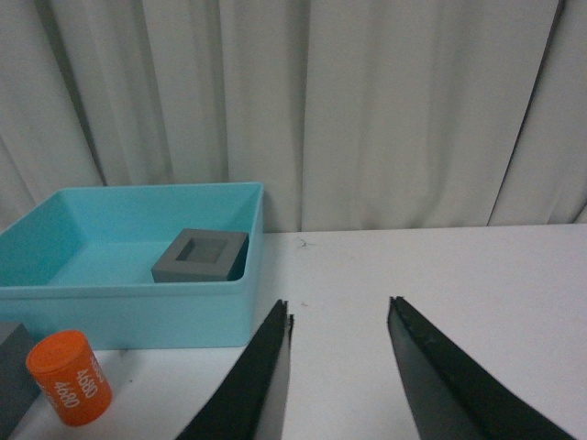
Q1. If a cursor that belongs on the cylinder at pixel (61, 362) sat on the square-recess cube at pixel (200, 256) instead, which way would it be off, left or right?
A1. right

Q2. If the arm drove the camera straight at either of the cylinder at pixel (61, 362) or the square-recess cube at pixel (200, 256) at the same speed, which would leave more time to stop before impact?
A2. the square-recess cube

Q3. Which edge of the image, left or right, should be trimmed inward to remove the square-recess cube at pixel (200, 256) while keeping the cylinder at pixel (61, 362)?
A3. right

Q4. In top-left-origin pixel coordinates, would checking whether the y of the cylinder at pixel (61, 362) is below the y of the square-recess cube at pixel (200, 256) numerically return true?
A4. no

